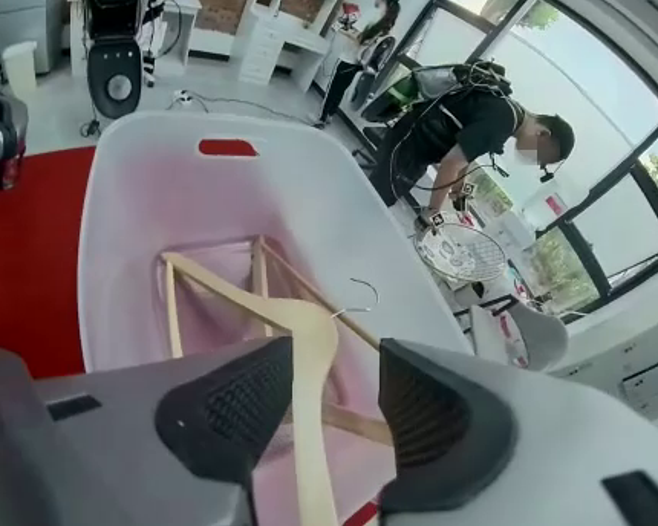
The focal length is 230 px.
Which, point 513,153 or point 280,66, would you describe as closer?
point 513,153

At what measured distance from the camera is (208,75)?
6.761 feet

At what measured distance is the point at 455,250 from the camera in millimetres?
1398

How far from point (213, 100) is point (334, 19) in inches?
90.47

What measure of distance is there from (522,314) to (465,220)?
2.967ft

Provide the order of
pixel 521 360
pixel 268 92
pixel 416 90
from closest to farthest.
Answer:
pixel 416 90, pixel 521 360, pixel 268 92

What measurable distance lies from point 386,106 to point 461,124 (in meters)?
0.433

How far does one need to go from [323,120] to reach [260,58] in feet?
3.697

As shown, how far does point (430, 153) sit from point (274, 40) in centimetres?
258.7

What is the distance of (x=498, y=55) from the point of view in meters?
1.476

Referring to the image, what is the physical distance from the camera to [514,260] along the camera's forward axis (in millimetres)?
2130

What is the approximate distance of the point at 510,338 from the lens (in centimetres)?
174.8

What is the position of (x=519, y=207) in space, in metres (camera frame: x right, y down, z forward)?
(1.521, -0.401, 1.491)

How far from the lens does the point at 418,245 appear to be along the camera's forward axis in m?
1.275

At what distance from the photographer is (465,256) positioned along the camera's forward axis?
1370 mm

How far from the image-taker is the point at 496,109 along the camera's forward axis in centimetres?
67.3

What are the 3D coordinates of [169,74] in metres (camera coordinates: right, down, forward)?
(-1.811, -2.002, 1.759)

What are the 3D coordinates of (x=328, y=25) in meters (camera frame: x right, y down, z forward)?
(-0.045, -3.429, 2.340)

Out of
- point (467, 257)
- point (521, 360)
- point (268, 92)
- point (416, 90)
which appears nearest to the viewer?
point (416, 90)

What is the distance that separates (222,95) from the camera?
2.009m

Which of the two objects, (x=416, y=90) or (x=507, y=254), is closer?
(x=416, y=90)

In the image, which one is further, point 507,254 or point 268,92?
point 268,92

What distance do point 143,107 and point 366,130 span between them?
203.6cm
